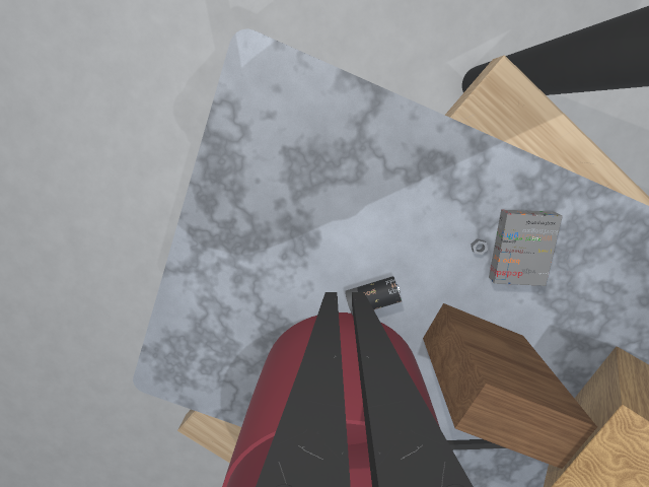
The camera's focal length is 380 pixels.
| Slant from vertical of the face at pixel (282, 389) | 0 deg |
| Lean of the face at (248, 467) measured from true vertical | 1 deg |
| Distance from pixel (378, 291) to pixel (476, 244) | 0.10 metres |
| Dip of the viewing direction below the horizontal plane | 71 deg |
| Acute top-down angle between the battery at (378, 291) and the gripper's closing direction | 20 deg |
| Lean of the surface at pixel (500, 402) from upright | 90 deg |
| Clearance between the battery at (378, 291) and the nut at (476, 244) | 0.08 metres |
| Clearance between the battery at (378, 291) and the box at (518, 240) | 0.09 metres |
